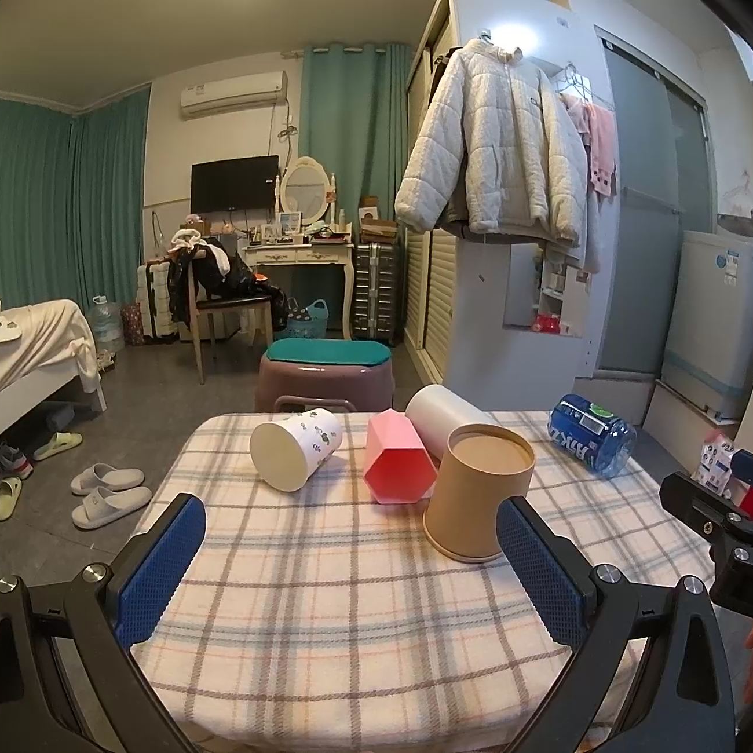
> Which side edge of the image does the white cup near (291, 448) fail to be nearer to than the brown cup near (486, 466), right or left?
Right.
> If a tracker's offset is estimated x minus true x (rightward positive), and it put the estimate on the white cup near (291, 448) when the truth was the brown cup near (486, 466), is the offset positive or negative?
Negative.
